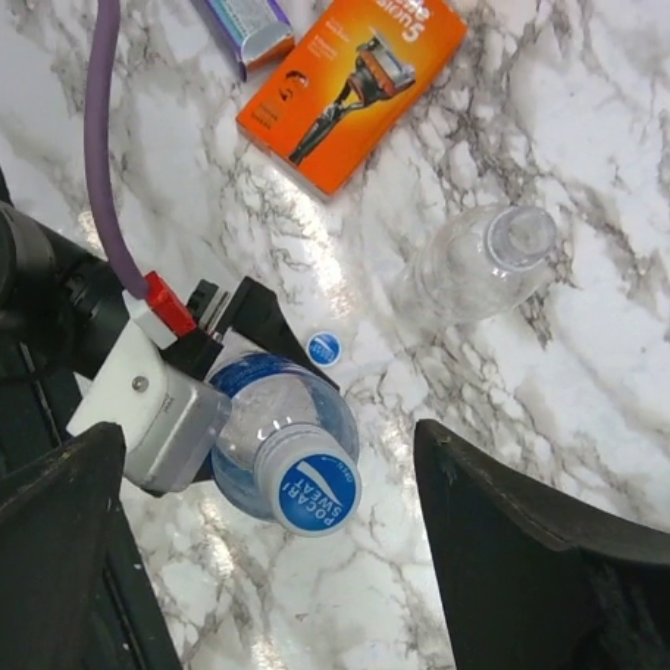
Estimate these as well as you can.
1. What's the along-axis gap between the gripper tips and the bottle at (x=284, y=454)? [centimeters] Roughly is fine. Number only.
1
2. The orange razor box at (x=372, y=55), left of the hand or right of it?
right
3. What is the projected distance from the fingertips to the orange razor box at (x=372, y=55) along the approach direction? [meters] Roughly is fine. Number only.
0.40
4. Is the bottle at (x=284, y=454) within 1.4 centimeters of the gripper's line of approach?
no
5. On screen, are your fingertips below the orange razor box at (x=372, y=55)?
yes
